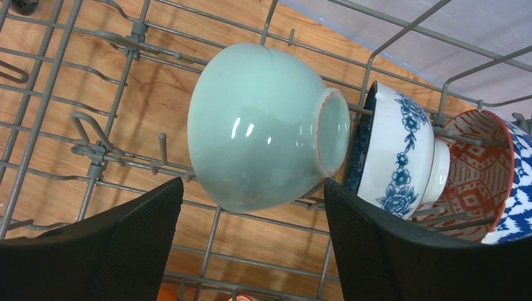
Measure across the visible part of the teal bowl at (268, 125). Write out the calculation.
True size: about 9.4 cm
Edge pixels: (255, 44), (280, 204)
Size in pixels = sqrt((280 - 255)^2 + (204 - 44)^2) = 162 px
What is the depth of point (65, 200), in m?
0.251
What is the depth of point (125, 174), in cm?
26.1
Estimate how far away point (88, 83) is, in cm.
26.4
